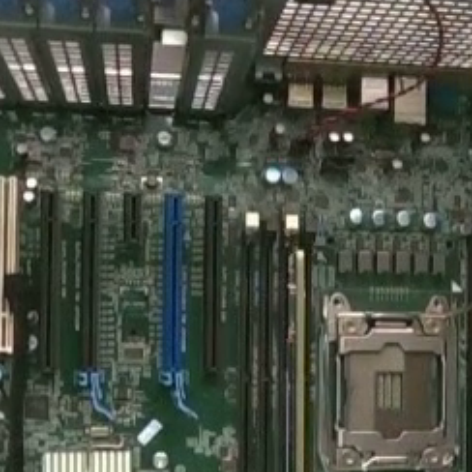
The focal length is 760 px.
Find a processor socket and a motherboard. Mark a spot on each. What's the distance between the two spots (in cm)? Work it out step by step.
Processor socket: pixel (389, 362), depth ≈ 40.8 cm
Motherboard: pixel (287, 314), depth ≈ 40.2 cm
Gap across the image ≈ 6.1 cm
Depth gap = 40.8 - 40.2 = 0.6 cm
Total distance = sqrt(gap across the image^2 + depth gap^2) = sqrt(6.1^2 + 0.6^2) = 6.1 cm
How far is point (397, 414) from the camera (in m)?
0.409
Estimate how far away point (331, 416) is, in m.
0.404
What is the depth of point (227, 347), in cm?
39.8
